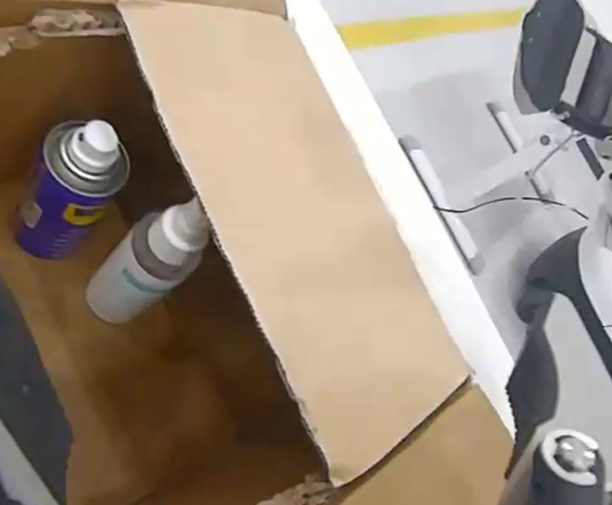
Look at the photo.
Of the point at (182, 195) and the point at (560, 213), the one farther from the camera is the point at (560, 213).
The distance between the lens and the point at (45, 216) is 282mm.
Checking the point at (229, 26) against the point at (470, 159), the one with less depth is the point at (229, 26).
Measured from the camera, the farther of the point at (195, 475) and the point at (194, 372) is the point at (194, 372).
